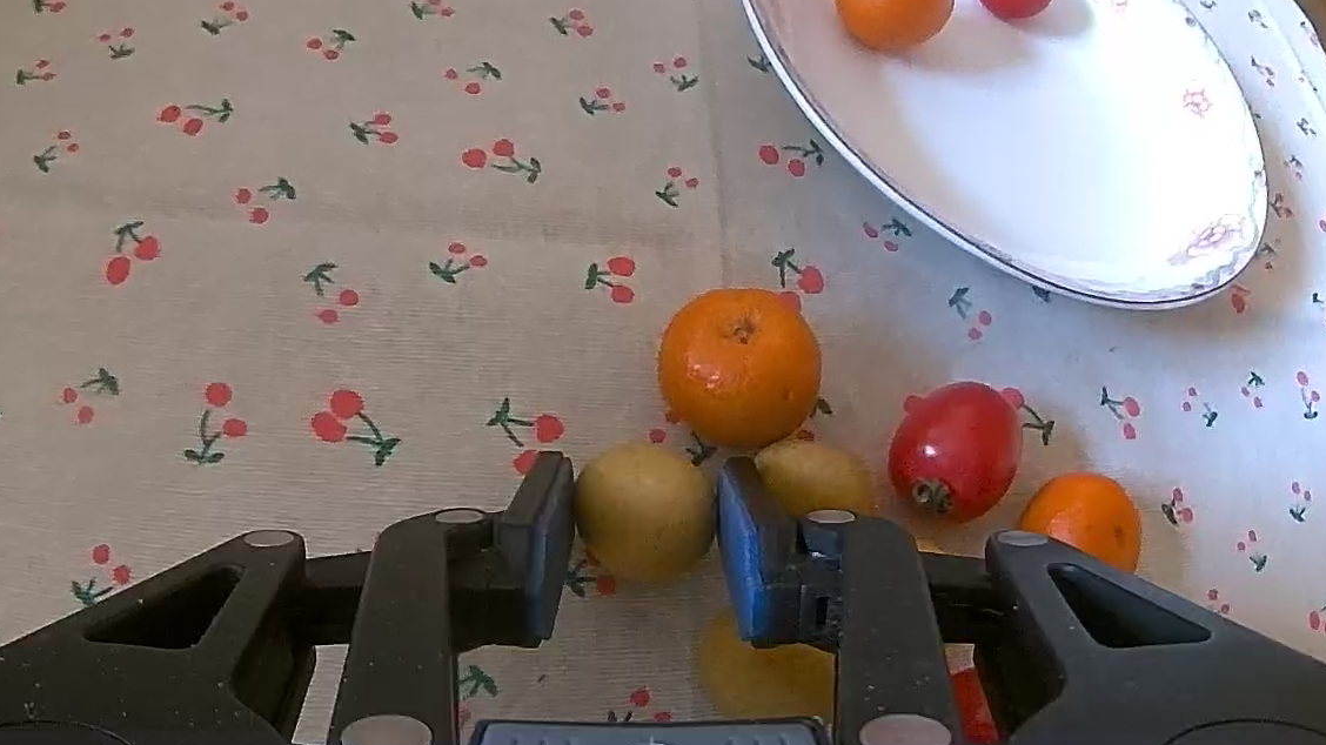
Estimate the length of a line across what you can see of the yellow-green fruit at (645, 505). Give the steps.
Physical size ≈ 2.5 cm
Endpoints: (645, 442), (645, 583)
Size in pixels = 583 - 442 = 141 px
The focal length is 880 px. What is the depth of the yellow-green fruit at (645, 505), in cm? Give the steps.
Depth = focal length * physical size / size in pixels = 880 * 2.5 / 141 = 15.6 cm
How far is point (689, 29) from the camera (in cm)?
25.9
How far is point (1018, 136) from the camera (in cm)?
25.8
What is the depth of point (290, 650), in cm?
8.4
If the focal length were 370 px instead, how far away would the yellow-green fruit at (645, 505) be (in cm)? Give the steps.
Depth = focal length * physical size / size in pixels = 370 * 2.5 / 141 = 6.6 cm
